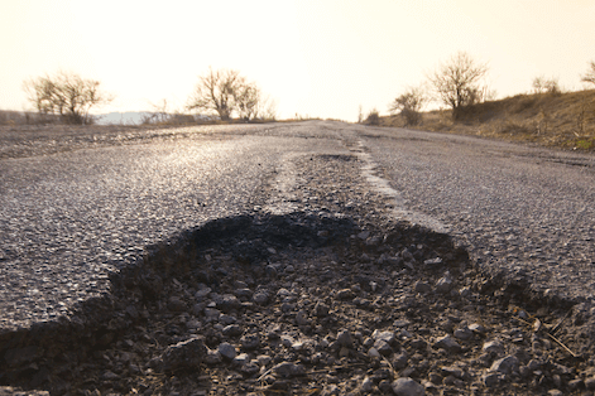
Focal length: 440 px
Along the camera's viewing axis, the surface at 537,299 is 72 cm out.
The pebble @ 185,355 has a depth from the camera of 65 cm.
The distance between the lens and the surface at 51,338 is 64 cm.
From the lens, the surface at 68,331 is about 65 cm away.
